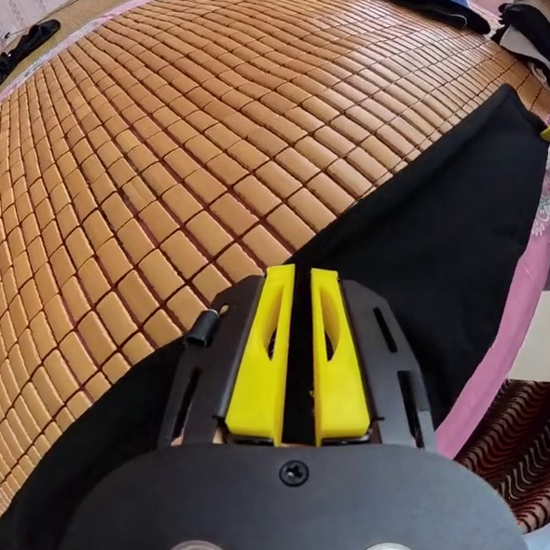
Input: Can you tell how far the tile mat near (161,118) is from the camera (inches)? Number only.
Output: 9.7
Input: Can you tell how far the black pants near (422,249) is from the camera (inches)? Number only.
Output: 7.1
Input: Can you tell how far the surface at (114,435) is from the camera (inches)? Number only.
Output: 6.0
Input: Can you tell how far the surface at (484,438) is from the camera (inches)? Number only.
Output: 12.1
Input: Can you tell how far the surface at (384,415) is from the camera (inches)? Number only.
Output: 2.4
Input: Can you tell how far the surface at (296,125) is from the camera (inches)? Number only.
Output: 9.2
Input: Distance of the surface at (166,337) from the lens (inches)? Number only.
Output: 7.0
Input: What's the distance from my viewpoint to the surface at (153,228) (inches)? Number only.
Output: 7.9
